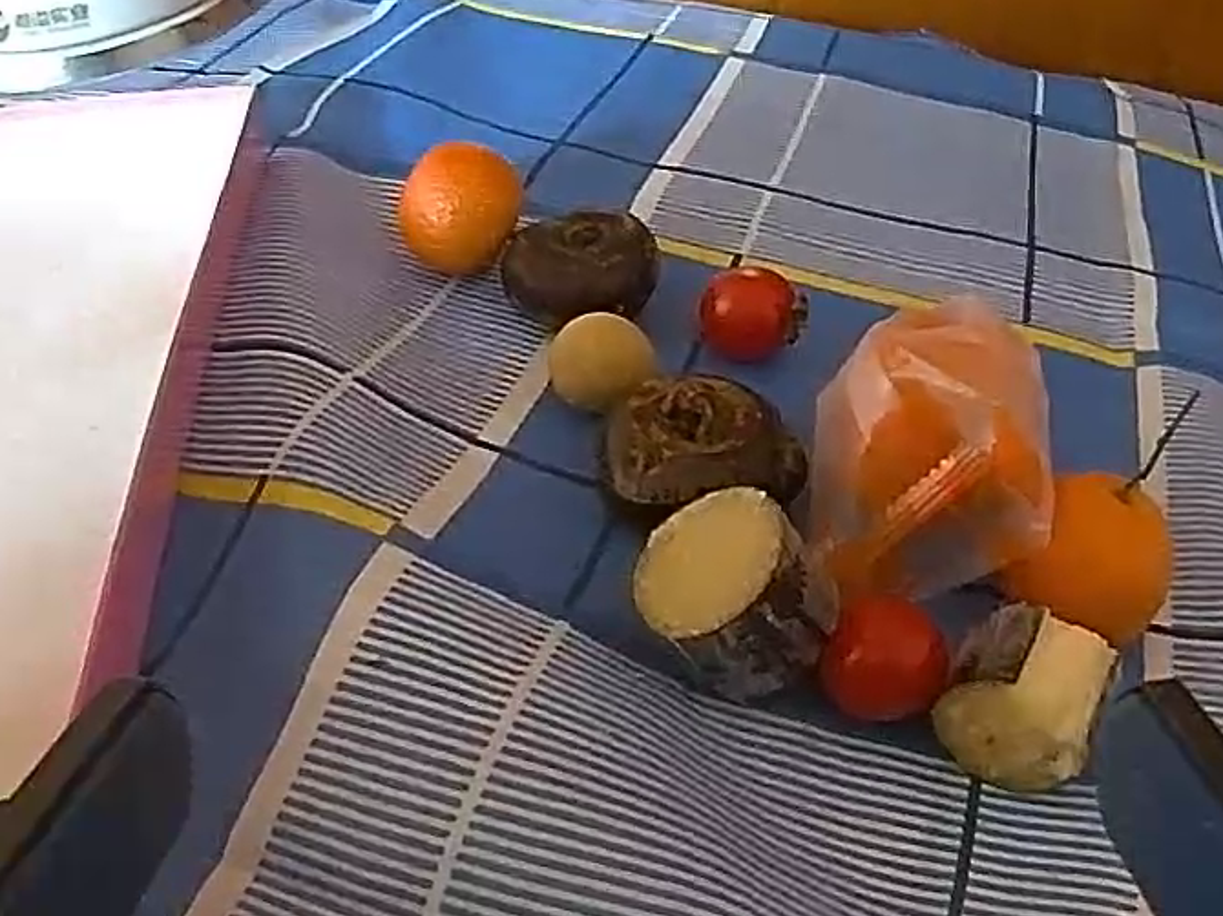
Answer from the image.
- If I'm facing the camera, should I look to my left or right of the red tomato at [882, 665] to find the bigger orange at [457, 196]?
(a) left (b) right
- (b)
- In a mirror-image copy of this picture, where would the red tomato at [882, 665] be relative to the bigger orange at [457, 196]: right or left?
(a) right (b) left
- (b)
